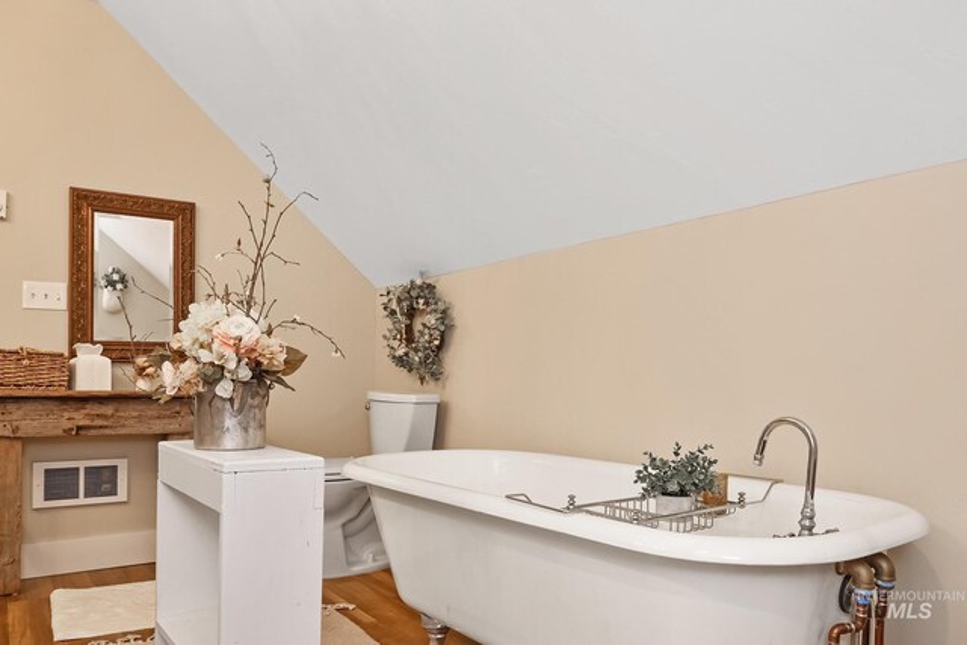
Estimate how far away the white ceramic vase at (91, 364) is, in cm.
341.0
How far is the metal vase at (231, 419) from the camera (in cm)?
192.0
